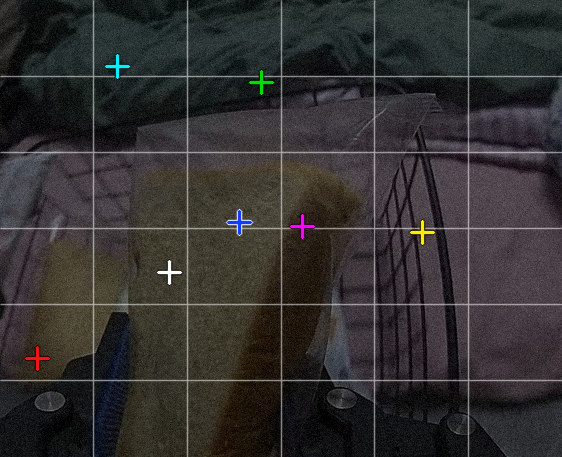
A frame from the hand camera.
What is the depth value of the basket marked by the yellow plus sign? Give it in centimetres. 29.9cm or so.
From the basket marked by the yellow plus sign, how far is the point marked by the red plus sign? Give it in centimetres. 29.1cm
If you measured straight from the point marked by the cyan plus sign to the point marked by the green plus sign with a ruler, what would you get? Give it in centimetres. Straight line: 21.0cm.
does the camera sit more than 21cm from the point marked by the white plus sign No
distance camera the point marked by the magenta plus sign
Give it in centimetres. Depth: 8.0cm.
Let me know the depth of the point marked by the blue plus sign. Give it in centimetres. About 8.9cm from the camera.
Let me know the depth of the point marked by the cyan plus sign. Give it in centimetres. Looks like 48.2cm.
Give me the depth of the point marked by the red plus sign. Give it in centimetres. 23.1cm, roughly.
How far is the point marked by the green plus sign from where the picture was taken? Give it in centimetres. Roughly 42.5cm from the viewpoint.
